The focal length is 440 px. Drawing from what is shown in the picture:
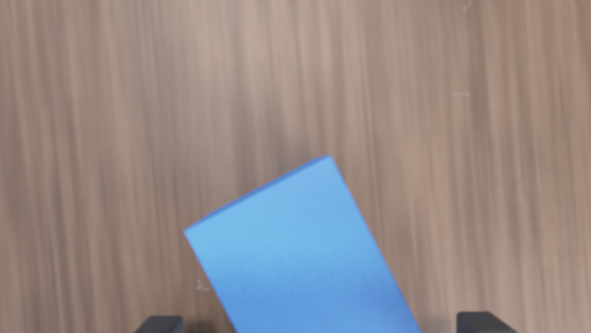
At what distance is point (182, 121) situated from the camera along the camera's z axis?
158 millimetres

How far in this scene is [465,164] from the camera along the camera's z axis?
0.531 ft

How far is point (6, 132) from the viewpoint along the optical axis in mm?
155

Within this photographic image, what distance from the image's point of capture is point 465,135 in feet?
0.531

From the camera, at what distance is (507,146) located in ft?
0.533

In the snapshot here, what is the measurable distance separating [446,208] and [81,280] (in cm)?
13.4

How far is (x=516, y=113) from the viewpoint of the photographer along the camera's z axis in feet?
0.533

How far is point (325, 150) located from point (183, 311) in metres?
0.077

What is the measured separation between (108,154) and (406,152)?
0.107 m

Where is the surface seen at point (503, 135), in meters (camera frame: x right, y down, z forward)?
(0.077, -0.011, 0.162)

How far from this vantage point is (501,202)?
0.162 m

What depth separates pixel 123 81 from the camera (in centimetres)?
15.7

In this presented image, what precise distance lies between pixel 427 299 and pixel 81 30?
0.517 ft

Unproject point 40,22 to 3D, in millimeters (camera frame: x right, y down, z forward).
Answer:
(-90, -51, 155)
